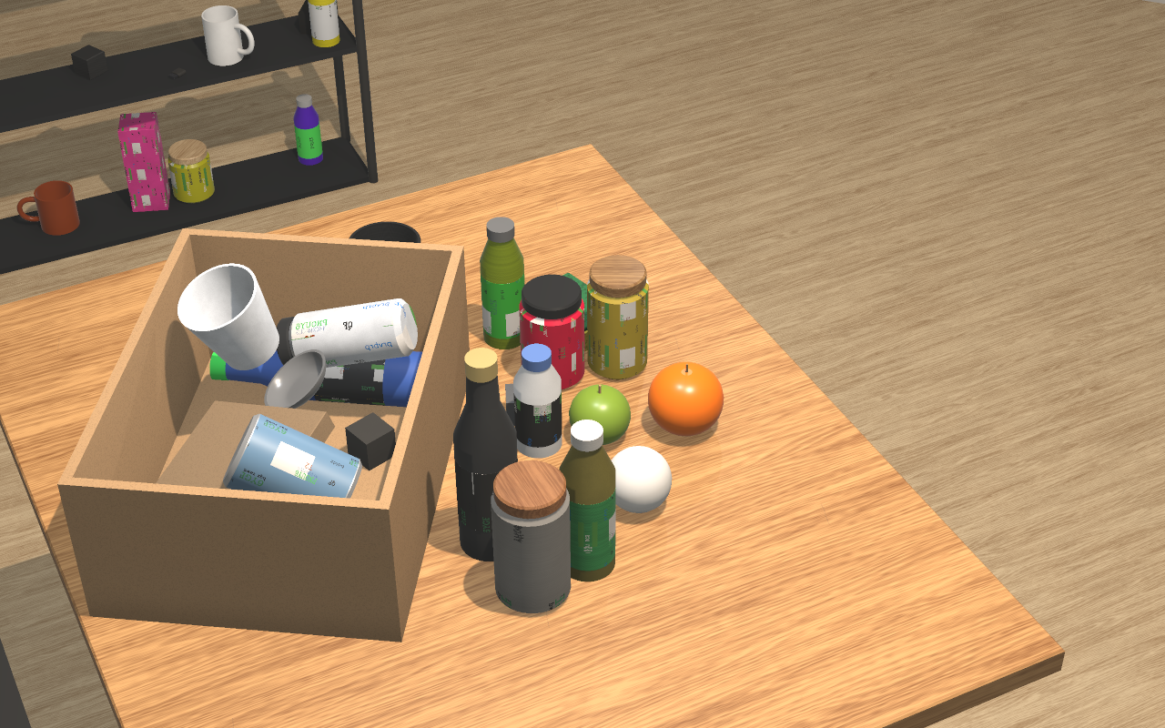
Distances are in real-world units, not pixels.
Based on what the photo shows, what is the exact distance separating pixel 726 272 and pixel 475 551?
1.69 m

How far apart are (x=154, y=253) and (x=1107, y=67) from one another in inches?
79.75

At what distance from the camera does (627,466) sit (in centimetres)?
185.1

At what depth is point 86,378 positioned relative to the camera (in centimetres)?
206.1

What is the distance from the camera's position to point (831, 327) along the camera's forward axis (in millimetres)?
3320

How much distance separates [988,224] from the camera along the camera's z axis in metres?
3.56

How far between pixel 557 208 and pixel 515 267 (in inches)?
11.56

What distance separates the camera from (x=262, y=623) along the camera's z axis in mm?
1762

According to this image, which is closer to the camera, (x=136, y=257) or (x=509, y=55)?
(x=136, y=257)

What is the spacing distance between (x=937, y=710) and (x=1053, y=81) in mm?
2533

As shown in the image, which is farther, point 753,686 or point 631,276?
point 631,276

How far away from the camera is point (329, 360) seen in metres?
1.94

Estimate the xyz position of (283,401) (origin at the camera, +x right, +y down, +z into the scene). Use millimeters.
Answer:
(-304, 38, 1917)

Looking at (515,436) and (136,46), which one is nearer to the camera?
(515,436)

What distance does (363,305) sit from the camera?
193.3 centimetres

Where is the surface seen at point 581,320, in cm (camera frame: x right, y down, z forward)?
(-0.1, -4.6, 199.6)

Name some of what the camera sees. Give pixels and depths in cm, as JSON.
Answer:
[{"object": "bottle", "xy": [538, 403], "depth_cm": 190.8}, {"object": "ball", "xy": [641, 479], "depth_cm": 184.6}]

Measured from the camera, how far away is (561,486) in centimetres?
171.6
